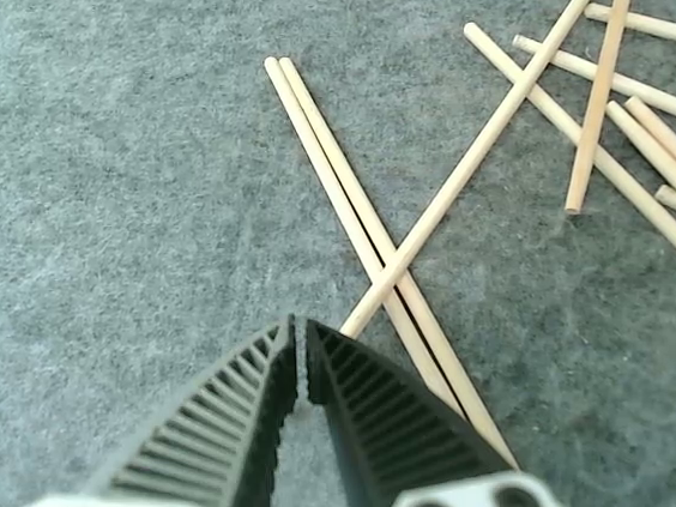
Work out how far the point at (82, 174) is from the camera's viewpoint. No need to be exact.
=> Its depth is about 21 cm.
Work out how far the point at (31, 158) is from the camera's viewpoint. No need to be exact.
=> Its depth is about 21 cm.
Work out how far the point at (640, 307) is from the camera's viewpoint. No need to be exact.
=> Its depth is about 17 cm.
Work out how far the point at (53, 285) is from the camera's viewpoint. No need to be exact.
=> Its depth is about 19 cm.
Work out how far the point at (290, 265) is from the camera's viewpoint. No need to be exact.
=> Its depth is about 18 cm.
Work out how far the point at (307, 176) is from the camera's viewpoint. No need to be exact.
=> Its depth is about 20 cm.
